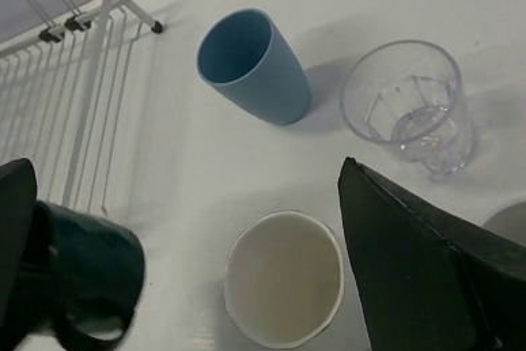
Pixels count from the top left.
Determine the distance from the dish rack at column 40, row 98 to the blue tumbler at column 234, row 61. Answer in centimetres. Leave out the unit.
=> 40.1
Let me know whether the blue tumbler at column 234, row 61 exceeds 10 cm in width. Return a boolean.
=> false
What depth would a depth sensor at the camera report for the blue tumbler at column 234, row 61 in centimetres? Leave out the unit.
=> 51.0
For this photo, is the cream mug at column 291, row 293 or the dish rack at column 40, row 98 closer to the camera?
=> cream mug
